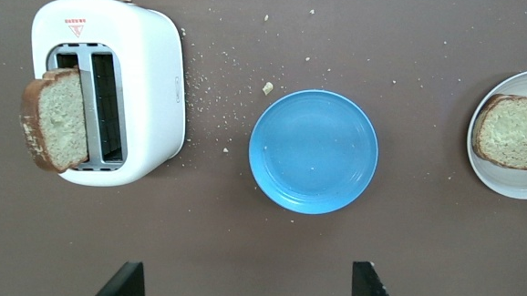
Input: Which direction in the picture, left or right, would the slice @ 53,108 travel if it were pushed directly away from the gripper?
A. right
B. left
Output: B
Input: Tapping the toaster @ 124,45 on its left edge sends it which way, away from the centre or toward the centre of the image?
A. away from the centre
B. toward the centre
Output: B
